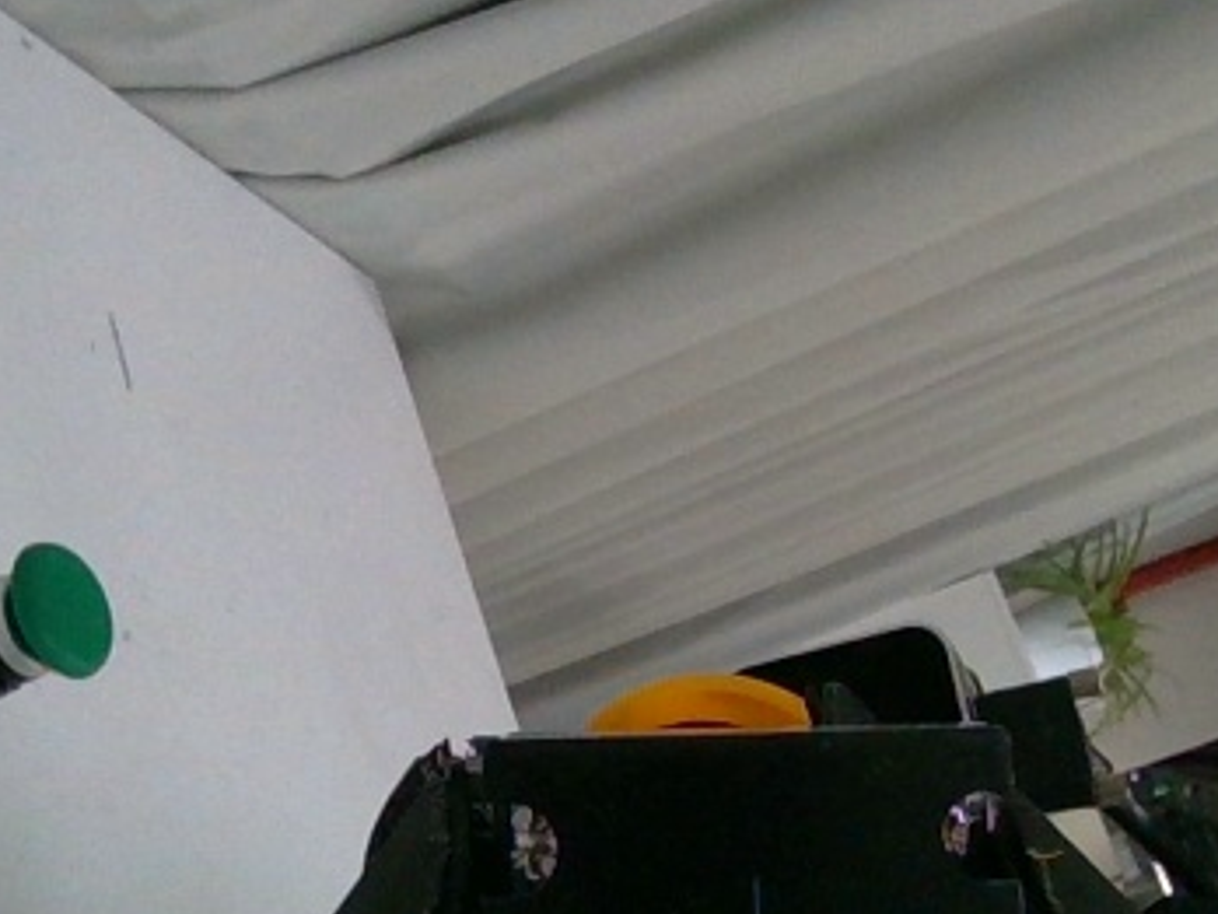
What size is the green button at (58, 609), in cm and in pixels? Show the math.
Real span ≈ 3.5 cm
Endpoints: (16, 567), (107, 659)
Apparent span = √((107 − 16)² + (659 − 567)²) = 129 px
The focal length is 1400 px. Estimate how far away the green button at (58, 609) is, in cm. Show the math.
Distance = focal length × real span / apparent span = 1400 × 3.5 / 129 = 38.0 cm
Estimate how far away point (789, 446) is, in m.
1.35
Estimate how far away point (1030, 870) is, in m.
0.09
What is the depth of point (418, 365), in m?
1.02
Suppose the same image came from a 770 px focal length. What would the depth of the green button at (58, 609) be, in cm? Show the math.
Distance = focal length × real span / apparent span = 770 × 3.5 / 129 = 20.9 cm
